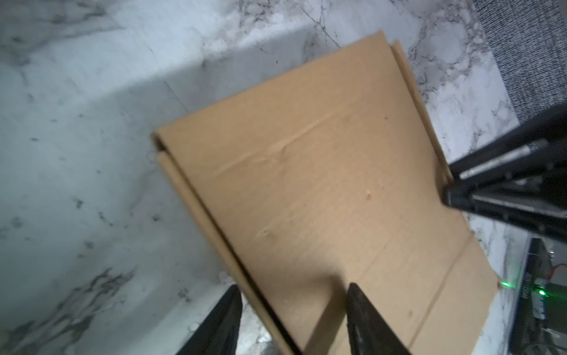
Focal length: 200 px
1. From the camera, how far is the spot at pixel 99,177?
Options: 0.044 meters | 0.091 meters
0.091 meters
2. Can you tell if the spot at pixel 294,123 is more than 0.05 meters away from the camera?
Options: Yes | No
Yes
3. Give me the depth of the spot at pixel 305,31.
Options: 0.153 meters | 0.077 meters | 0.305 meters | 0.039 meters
0.153 meters
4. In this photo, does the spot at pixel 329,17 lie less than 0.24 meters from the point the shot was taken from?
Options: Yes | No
Yes
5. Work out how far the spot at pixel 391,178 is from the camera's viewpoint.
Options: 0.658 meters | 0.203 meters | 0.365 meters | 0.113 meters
0.113 meters
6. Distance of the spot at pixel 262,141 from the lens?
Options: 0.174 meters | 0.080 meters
0.080 meters
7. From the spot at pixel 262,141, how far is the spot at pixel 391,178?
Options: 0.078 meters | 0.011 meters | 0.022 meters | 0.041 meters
0.078 meters
